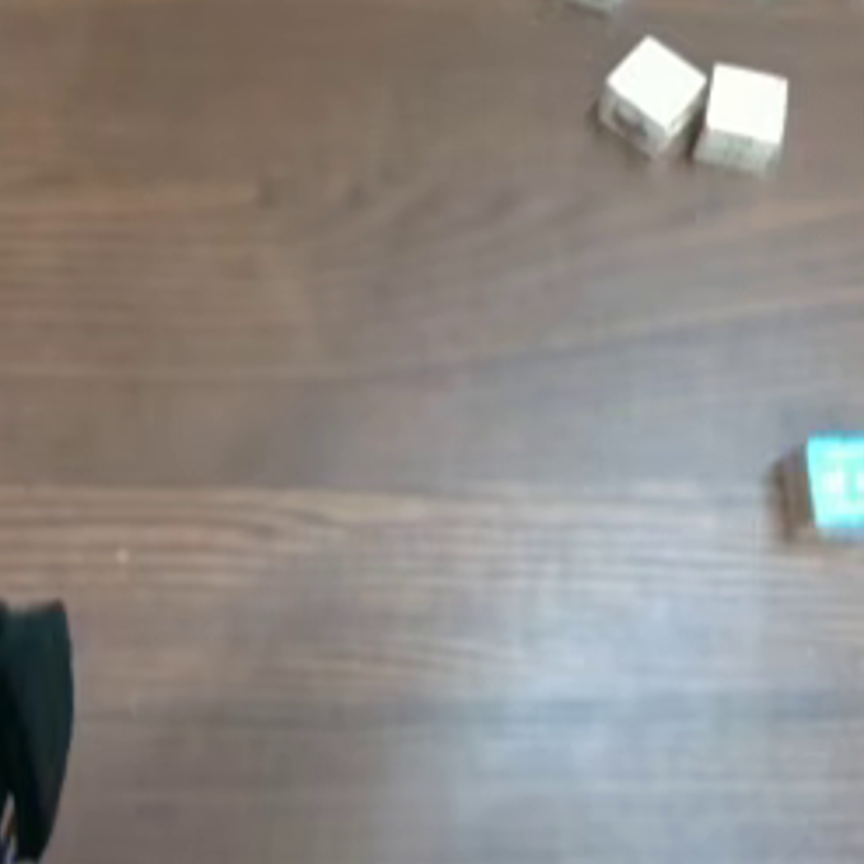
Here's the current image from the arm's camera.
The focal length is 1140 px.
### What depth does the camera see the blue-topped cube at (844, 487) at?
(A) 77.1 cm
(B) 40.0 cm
(B) 40.0 cm

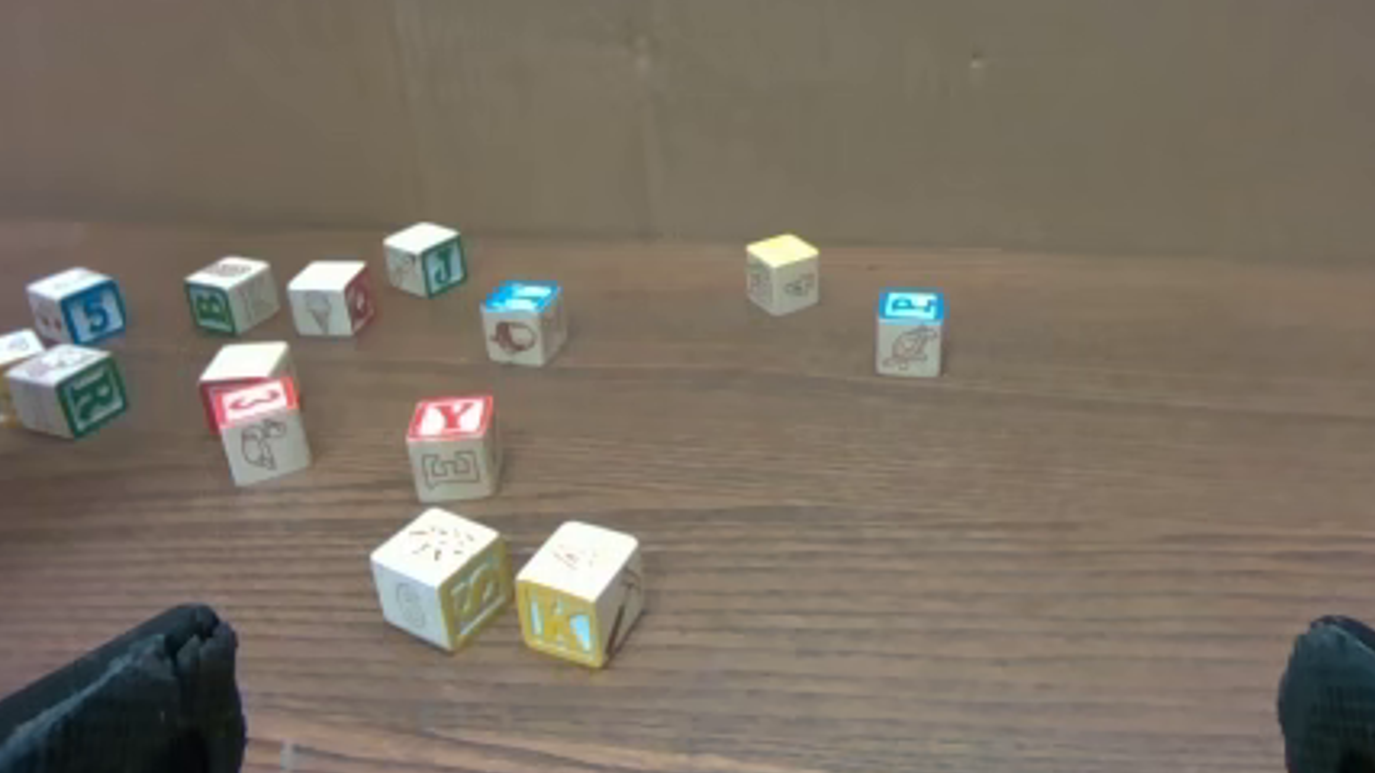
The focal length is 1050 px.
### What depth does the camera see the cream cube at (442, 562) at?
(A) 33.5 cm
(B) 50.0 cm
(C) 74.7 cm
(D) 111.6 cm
(A) 33.5 cm

